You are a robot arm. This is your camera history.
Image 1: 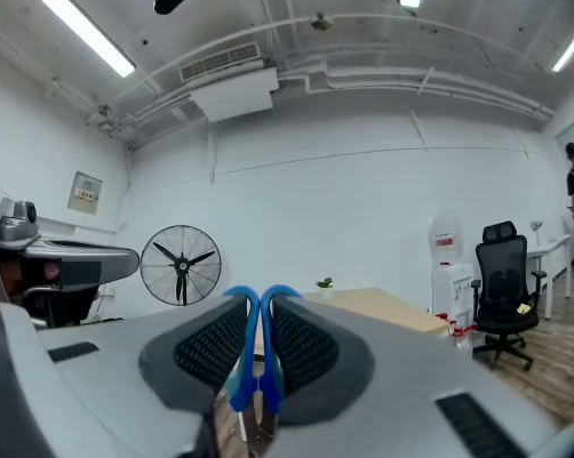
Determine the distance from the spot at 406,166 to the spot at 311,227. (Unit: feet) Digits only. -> 4.0
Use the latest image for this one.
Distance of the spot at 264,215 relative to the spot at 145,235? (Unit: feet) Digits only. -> 5.5
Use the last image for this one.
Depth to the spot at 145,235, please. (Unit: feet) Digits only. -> 6.1
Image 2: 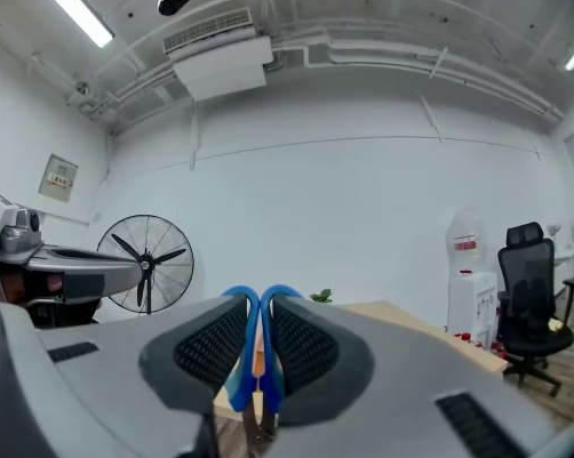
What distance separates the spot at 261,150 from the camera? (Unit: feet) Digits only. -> 4.8
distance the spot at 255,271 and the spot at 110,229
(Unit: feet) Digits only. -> 3.6
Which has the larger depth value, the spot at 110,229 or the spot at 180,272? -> spot at 180,272
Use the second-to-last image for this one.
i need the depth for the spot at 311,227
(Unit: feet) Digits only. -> 5.4
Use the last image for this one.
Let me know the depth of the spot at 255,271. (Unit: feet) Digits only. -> 4.2
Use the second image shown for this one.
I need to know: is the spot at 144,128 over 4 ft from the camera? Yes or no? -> yes
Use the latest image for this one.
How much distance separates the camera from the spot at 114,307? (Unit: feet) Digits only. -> 4.3
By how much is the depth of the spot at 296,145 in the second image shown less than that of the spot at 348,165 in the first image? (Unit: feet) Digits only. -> 0.8
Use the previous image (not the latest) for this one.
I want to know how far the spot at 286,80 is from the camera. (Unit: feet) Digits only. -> 5.4
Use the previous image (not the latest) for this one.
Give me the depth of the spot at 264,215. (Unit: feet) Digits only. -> 5.6
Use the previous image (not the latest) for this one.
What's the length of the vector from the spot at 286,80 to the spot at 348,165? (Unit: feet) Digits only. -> 4.1
